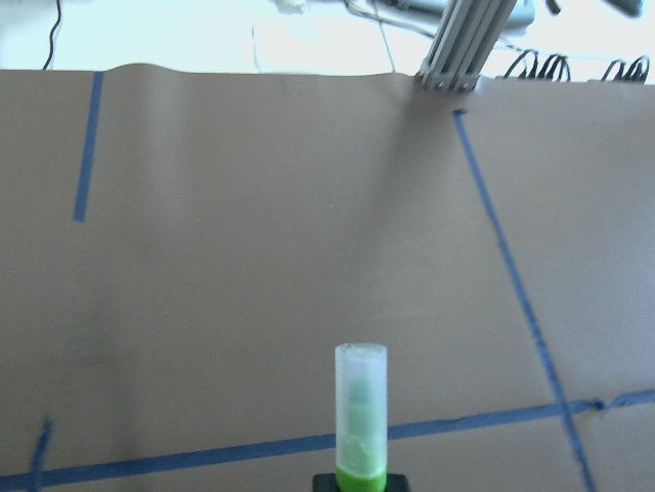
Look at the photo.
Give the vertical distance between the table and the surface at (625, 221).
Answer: It's 0.0 cm up.
